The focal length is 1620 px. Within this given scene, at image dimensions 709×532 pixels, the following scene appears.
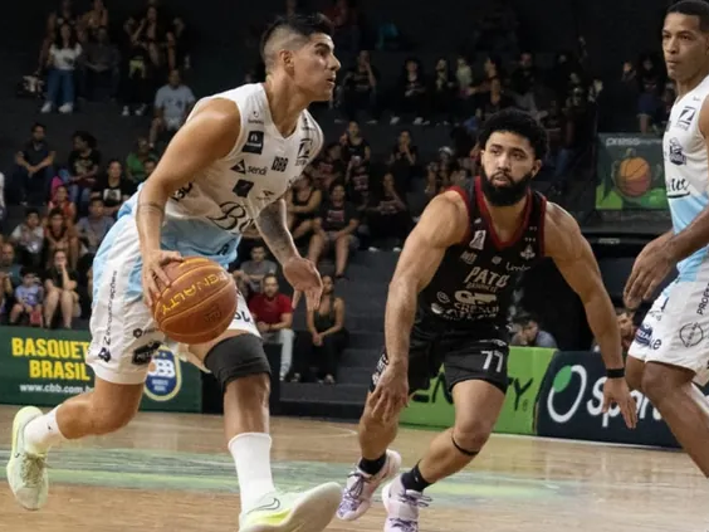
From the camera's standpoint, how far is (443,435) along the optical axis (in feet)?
26.3

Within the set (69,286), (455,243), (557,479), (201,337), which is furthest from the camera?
(69,286)

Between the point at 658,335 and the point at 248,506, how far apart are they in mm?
2453

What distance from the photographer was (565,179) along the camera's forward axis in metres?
22.7

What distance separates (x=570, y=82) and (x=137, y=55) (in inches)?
282

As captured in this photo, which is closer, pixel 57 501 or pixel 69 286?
pixel 57 501

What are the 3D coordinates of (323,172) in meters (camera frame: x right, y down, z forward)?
(-0.45, -1.36, 23.78)

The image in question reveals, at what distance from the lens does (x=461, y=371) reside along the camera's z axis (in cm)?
800

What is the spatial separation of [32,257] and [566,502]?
13777 mm

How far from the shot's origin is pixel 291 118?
7040 mm

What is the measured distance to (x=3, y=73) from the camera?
27954mm

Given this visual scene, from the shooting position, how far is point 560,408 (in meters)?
17.5

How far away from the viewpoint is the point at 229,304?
6458 millimetres

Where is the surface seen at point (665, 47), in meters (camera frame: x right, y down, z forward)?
(1.53, -1.07, 7.91)

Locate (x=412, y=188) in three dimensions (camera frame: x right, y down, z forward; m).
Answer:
(0.87, -1.16, 24.19)

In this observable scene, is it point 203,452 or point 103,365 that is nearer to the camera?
point 103,365

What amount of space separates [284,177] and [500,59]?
18693mm

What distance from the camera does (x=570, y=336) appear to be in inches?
894

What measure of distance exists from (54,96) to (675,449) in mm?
13790

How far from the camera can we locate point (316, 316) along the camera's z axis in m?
21.0

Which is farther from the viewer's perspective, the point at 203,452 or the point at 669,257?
the point at 203,452

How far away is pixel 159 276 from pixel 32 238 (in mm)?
16491

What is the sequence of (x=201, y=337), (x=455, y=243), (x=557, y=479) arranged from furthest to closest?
(x=557, y=479) > (x=455, y=243) > (x=201, y=337)
